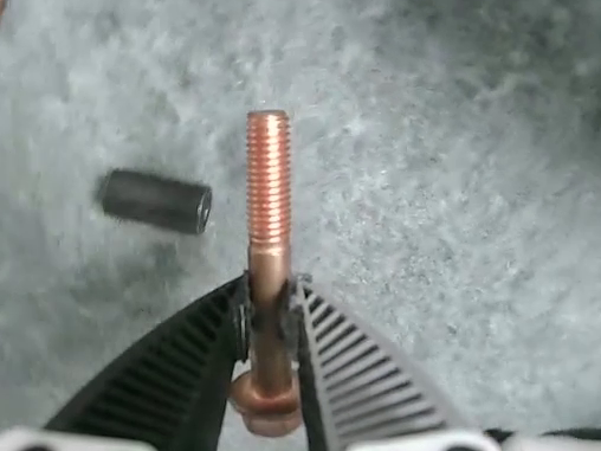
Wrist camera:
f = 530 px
Measured in 3D, the distance from the copper bolt located at 269,179 to pixel 492,385 is 13.7 cm.
As the crow flies, pixel 186,340 to the loose sleeve located at 154,201 is 8.4 cm.
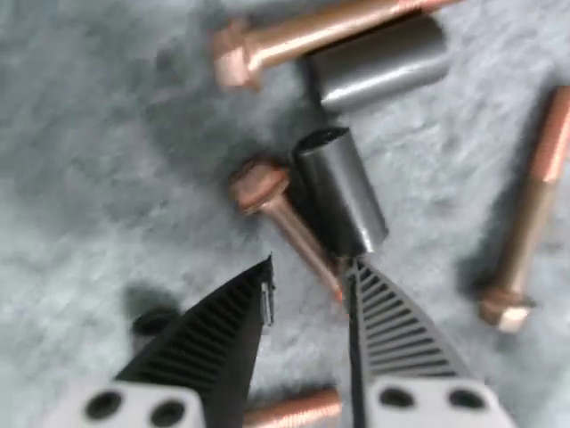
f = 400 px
Measured in 3D, the distance from pixel 233,193 to the shiny copper bolt located at 277,215 is 1.4 cm.
As the crow flies, the smooth dark sleeve located at 338,191 to pixel 350,265 is 2.5 cm.
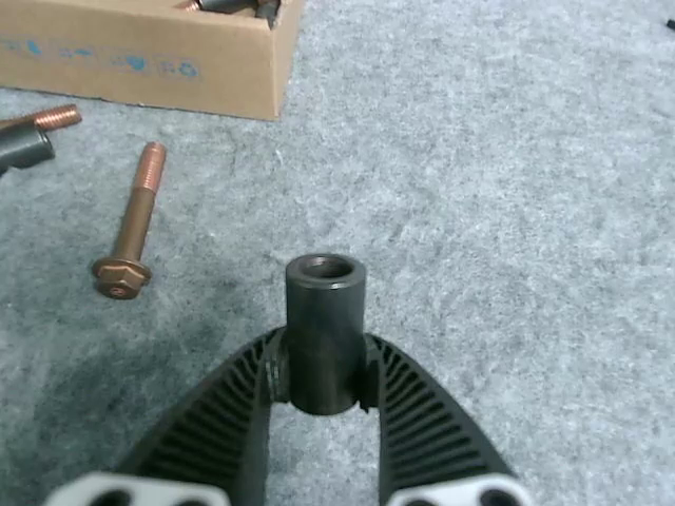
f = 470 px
Measured in 3D, the distance from pixel 81,327 to the black sleeve located at 325,317 is 11.3 cm.
As the crow flies, pixel 309,220 to pixel 172,125 is 8.4 cm.
